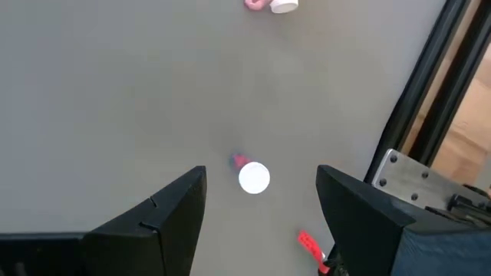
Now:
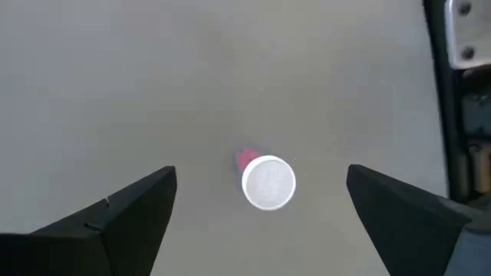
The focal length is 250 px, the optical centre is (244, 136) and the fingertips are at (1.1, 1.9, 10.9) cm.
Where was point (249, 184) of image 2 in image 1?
[242, 177]
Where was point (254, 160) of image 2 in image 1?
[248, 164]
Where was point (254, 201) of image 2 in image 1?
[244, 188]
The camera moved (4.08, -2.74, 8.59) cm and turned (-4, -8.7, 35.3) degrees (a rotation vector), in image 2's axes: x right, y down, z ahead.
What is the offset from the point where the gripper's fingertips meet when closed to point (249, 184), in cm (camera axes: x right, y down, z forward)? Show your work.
Match in image 1: (242, 177)
Lens distortion: small
With the camera's turn undone = (242, 177) rotated by (4, 8.7, -35.3) degrees = (297, 143)
Disparity in x = 297 - 249 = 48 px
Pixels from centre = 297 - 244 = 53 px
Depth = (focal length × move right - pixels from centre × move ahead) / disparity = (250 × 4.08 - 53 × 8.59) / 48 = (1020 - 455.27) / 48 = 564.73 / 48 = 11.8 cm
Right of the camera = (x - centre x) × depth / focal length = (249 - 244) × 11.8 / 250 = 0.2 cm
Down from the camera = (y - centre y) × depth / focal length = (184 - 136) × 11.8 / 250 = 2.3 cm
Offset = (right, down, depth) - fingertips = (0.2, 2.3, 11.8) - (1.1, 1.9, 10.9) = (-0.9, 0.4, 0.9) cm
Would the fingertips close on that exact spot? maybe
